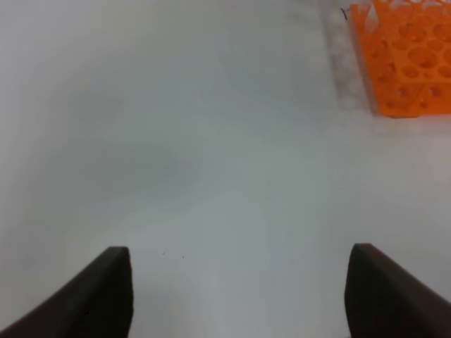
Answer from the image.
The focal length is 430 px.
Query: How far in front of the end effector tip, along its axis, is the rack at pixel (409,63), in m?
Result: approx. 0.308 m
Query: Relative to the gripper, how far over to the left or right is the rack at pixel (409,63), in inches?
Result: right by 6.6 in
